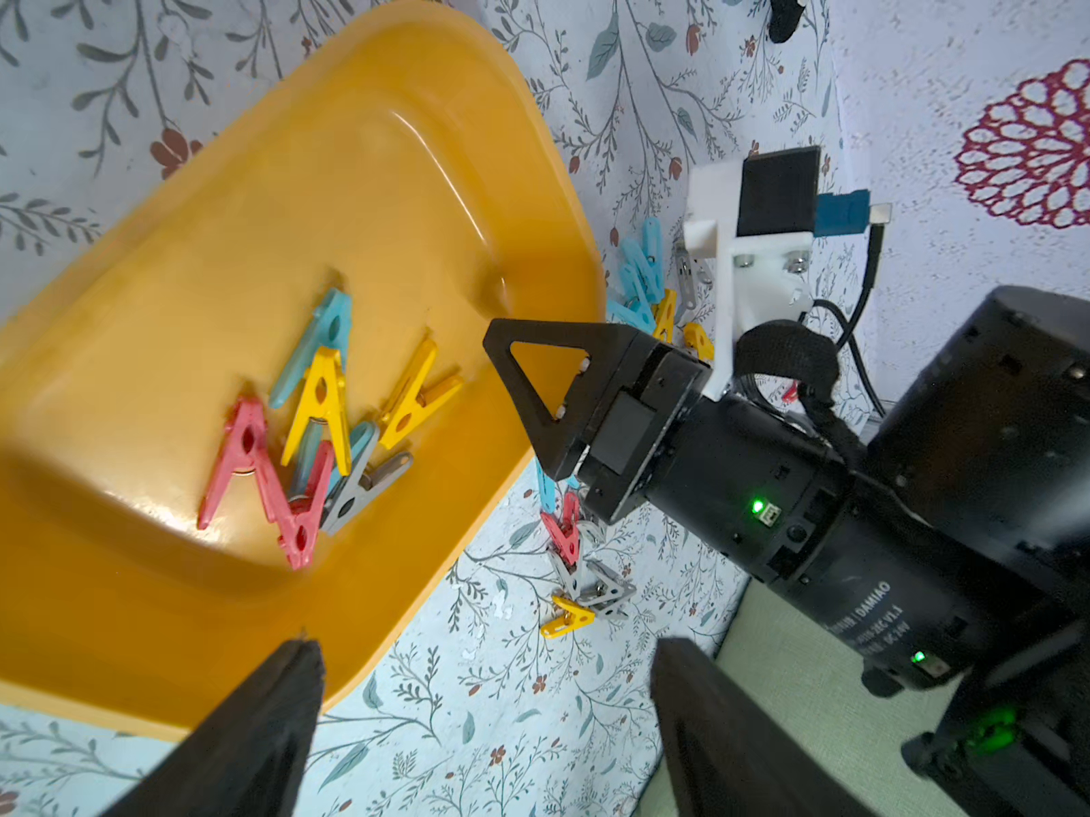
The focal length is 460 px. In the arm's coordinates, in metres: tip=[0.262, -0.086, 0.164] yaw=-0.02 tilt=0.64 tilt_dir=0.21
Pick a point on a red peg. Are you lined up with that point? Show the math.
Red peg: pixel (241, 457)
Spot straight below the gripper: (308, 433)
Gap right in the picture ≈ -0.028 m
Gap up in the picture ≈ -0.005 m
Picture right, in the arm's axes = (cos(yaw), sin(yaw)) = (cos(-0.02), sin(-0.02)) = (1.000, -0.020)
Picture up, in the arm's axes = (-sin(yaw), cos(yaw)) = (0.020, 1.000)
Move = gap right * picture right + gap up * picture up = -0.028 * (1.000, -0.020) + (-0.005) * (0.020, 1.000) = (-0.028, -0.004) m
Target = tip + move = (0.262, -0.086) + (-0.028, -0.004) = (0.234, -0.090) m
Length of the move = sqrt((-0.028)^2 + (-0.004)^2) = 0.028 m
Lined up (within 0.02 m)? 0.028 >= 0.02, so no
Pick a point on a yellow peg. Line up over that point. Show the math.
Yellow peg: pixel (323, 387)
Spot straight below the gripper: (308, 433)
Gap right in the picture ≈ 0.009 m
Gap up in the picture ≈ 0.019 m
Picture right, in the arm's axes = (cos(yaw), sin(yaw)) = (cos(-0.02), sin(-0.02)) = (1.000, -0.020)
Picture up, in the arm's axes = (-sin(yaw), cos(yaw)) = (0.020, 1.000)
Move = gap right * picture right + gap up * picture up = 0.009 * (1.000, -0.020) + 0.019 * (0.020, 1.000) = (0.009, 0.019) m
Target = tip + move = (0.262, -0.086) + (0.009, 0.019) = (0.271, -0.067) m
Length of the move = sqrt(0.009^2 + 0.019^2) = 0.021 m
Already lined up (within 0.02 m)? 0.021 >= 0.02, so no
